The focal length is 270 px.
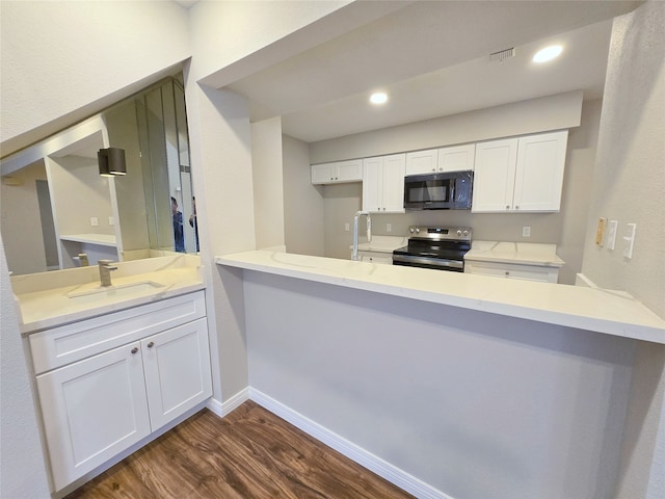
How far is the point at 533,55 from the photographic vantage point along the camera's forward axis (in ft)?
6.44

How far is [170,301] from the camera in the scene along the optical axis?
161cm

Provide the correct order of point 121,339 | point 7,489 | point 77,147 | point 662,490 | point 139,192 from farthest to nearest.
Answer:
point 139,192
point 77,147
point 121,339
point 7,489
point 662,490

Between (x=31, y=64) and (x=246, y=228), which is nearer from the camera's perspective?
(x=31, y=64)

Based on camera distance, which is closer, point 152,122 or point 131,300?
point 131,300

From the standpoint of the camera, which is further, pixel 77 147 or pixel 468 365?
pixel 77 147

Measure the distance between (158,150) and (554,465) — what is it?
2986mm

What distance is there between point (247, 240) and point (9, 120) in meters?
1.19

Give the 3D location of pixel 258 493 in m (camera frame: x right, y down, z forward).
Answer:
(-0.38, 1.25, 1.37)

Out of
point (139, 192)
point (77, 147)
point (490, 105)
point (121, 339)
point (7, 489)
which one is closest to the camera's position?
point (7, 489)

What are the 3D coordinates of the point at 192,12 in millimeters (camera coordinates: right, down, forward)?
(-803, -1358, 1532)

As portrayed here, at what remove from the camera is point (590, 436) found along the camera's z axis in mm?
927

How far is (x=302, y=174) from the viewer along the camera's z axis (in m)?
4.23

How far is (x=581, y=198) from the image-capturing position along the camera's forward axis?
2871mm

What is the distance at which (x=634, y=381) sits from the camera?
0.83 m

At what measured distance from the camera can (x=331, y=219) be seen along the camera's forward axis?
15.0ft

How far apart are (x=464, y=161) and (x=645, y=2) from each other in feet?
7.45

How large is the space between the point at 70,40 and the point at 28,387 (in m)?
1.53

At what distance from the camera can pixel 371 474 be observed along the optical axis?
1.45 meters

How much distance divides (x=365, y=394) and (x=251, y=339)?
93 centimetres

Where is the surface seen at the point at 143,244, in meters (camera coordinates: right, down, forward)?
(-1.52, -0.04, 2.14)

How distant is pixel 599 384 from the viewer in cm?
90

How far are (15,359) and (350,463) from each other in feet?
5.31
